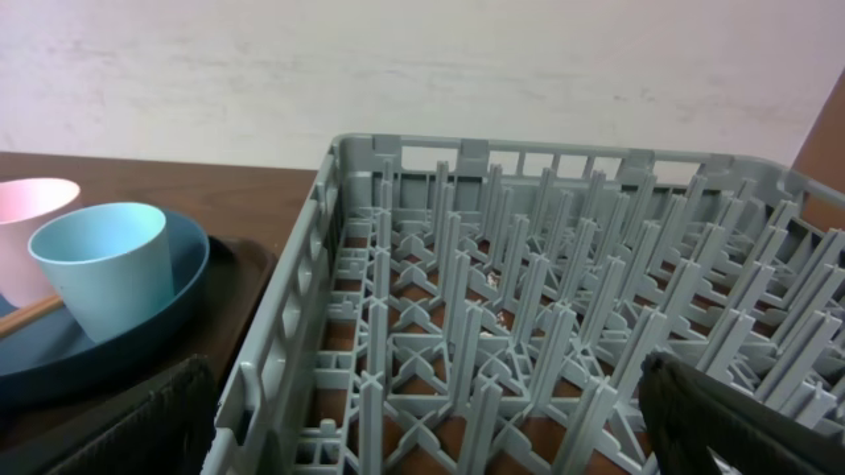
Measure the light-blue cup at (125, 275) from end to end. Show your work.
Actual size ≈ 9.0 cm
Edge pixels: (81, 210), (152, 314)
Apparent size = √((152 - 81)² + (314 - 210)²) = 126 px
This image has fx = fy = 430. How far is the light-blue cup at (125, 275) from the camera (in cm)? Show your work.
Distance = focal length × actual size / apparent size = 430 × 9.0 / 126 = 30.7 cm
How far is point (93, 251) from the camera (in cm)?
30.3
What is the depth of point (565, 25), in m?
0.516
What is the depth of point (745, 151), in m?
0.590
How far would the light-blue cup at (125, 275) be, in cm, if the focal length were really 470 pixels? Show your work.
Distance = focal length × actual size / apparent size = 470 × 9.0 / 126 = 33.6 cm
